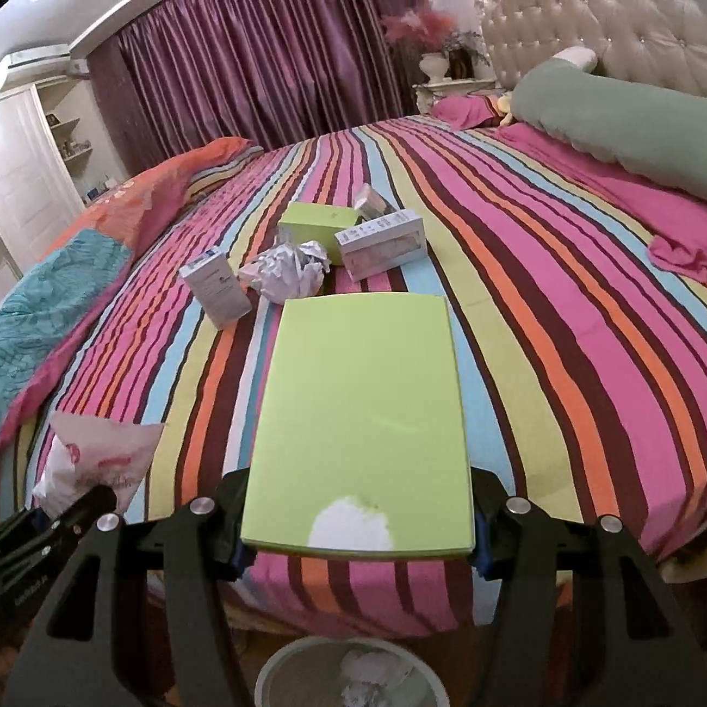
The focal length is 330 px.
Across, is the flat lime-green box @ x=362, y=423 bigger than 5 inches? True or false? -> false
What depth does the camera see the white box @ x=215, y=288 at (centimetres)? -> Roughly 30.7 centimetres.
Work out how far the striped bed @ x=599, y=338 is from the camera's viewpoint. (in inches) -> About 8.1 inches from the camera.
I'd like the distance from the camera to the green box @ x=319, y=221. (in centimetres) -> Maybe 32.6 centimetres.
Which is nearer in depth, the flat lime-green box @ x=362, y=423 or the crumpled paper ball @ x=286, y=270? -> Pretty sure it's the flat lime-green box.
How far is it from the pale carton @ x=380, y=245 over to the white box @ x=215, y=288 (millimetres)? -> 168 millimetres or so.
